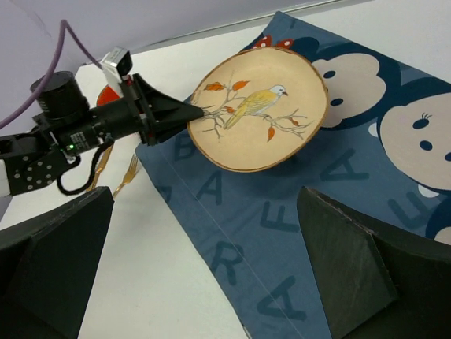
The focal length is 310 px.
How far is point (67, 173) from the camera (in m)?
0.728
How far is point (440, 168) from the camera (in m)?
0.368
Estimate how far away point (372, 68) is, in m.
0.476
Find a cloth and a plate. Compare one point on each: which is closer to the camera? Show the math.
Cloth: pixel (381, 157), depth ≈ 40.7 cm
Plate: pixel (264, 98), depth ≈ 44.9 cm
Compare the depths: 40.7 < 44.9
Closer to the camera: cloth
